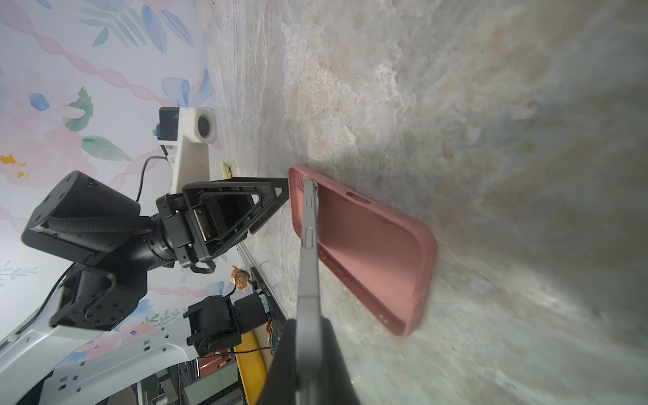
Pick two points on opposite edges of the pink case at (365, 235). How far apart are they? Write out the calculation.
True size ≈ 14.2 cm
Edge pixels: (297, 165), (425, 297)
Size in pixels = √((425 − 297)² + (297 − 165)²) = 184 px
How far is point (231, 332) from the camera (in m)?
0.418
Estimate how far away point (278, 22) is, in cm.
20.3
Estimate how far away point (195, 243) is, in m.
0.202
